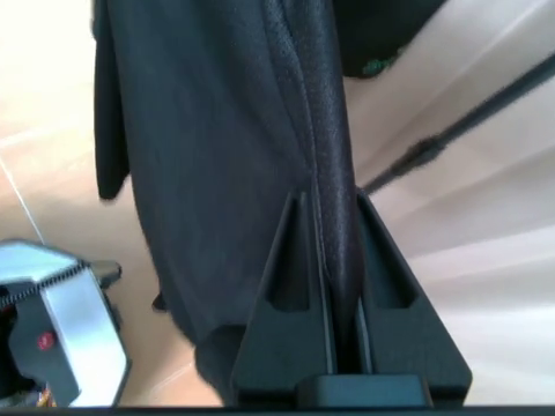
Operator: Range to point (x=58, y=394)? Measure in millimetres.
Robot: approximately 745 millimetres
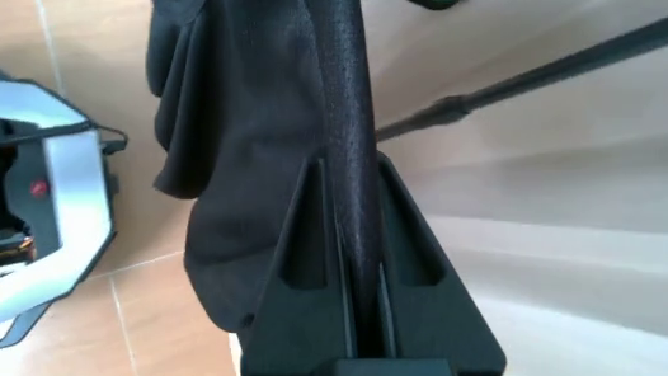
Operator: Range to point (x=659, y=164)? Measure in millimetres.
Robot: approximately 561 millimetres
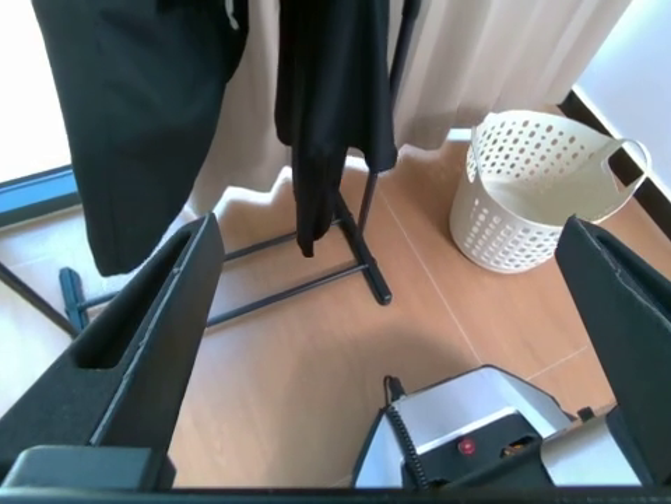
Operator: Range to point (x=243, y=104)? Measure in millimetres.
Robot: approximately 1101 millimetres
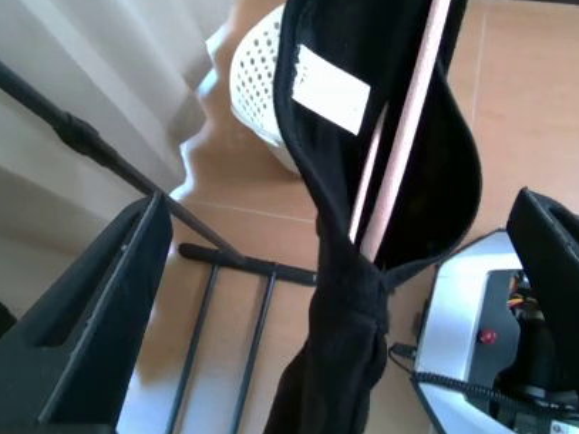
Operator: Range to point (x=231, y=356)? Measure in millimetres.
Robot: approximately 1235 millimetres
